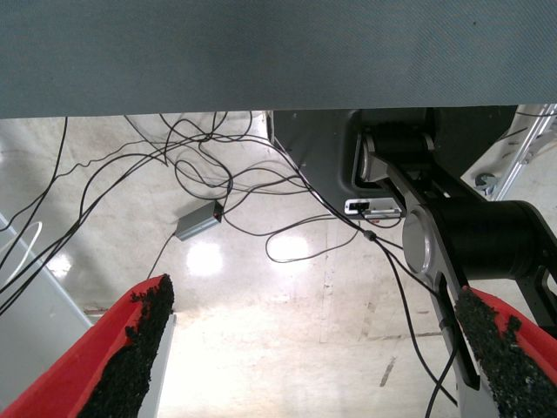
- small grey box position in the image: [198, 222]
